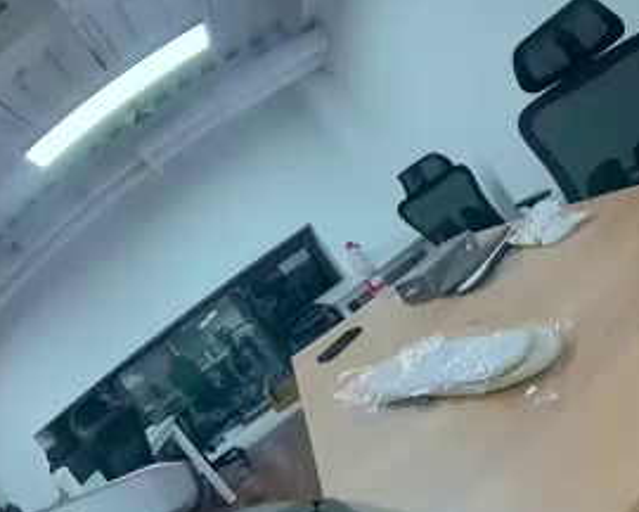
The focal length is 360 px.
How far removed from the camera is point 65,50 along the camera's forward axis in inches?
74.34

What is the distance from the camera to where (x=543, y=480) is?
203mm

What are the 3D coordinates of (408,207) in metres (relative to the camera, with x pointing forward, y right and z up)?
(2.058, 0.505, 0.285)

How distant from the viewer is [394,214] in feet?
11.093

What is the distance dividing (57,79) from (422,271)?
2.603 meters

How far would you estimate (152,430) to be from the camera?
6.426 ft

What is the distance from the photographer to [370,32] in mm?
2289

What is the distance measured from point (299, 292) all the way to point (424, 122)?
183.6 centimetres

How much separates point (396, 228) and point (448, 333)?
285.9cm

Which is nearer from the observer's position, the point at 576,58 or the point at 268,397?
the point at 576,58

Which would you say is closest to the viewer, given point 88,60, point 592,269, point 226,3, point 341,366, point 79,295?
point 592,269

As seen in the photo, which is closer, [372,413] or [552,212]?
[372,413]

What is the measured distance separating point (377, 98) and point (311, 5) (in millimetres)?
863

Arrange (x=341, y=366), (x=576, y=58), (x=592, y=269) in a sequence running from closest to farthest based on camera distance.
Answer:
(x=592, y=269), (x=341, y=366), (x=576, y=58)

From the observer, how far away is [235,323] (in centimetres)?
329.3

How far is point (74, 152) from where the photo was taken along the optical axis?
2772 millimetres

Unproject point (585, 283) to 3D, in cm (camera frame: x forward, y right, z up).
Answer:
(42.6, 36.0, -2.3)

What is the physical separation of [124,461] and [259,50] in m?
3.437

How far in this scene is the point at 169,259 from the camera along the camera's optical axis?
3.164m

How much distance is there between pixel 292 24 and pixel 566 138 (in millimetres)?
2685

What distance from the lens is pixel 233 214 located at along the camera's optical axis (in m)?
3.272

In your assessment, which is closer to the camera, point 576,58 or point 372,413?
point 372,413

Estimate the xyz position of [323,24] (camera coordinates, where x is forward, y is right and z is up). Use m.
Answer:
(2.703, 0.033, 1.827)
